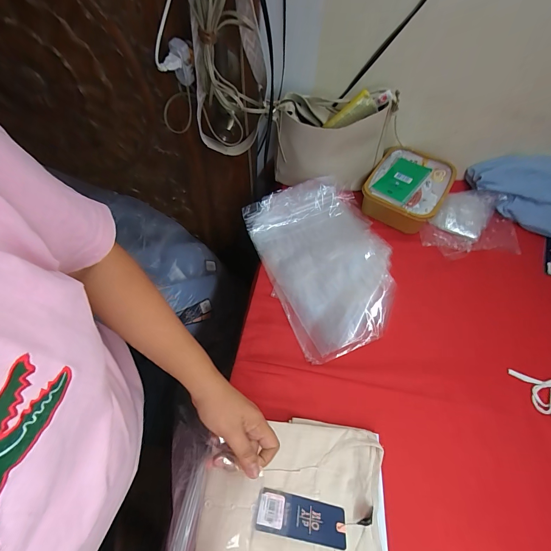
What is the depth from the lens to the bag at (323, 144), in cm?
65.8
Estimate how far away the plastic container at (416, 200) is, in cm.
69.5
